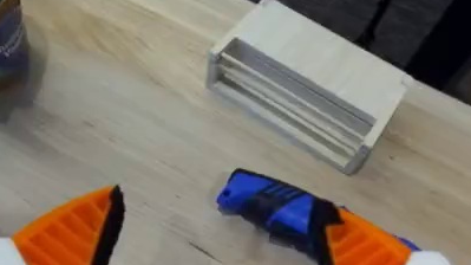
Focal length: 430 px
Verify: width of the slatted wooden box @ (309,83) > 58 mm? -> yes
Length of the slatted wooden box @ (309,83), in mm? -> It's 182 mm long.
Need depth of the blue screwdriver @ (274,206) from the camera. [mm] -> Depth: 381 mm.
